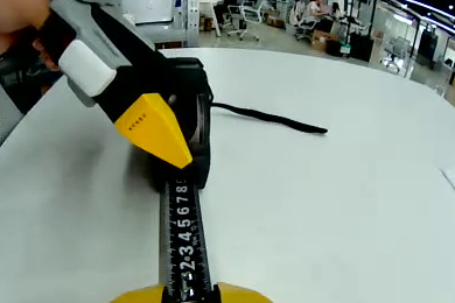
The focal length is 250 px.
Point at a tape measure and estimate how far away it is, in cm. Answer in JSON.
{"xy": [183, 241], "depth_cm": 13.7}
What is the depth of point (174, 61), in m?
0.157
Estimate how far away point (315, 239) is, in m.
0.152
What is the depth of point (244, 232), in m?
0.159
